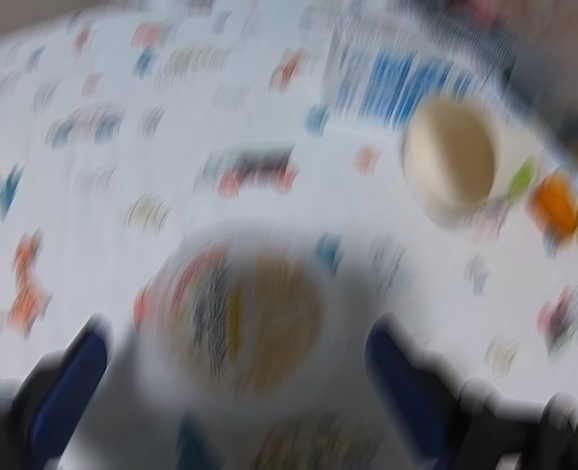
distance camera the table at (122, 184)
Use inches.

Roughly 6.9 inches.

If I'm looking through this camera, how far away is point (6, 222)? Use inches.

Roughly 6.0 inches.

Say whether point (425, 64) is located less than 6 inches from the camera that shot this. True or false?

False.

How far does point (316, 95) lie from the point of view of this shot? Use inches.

Roughly 9.8 inches.

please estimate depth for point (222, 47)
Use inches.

Roughly 10.9 inches.

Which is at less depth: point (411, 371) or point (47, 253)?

Point (411, 371).

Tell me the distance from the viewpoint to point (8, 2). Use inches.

Roughly 21.5 inches.

